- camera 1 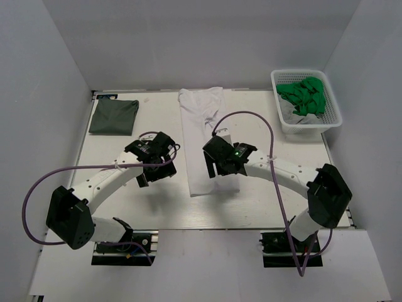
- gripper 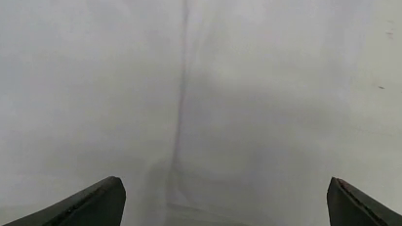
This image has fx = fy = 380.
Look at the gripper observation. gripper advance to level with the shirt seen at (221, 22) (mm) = 106
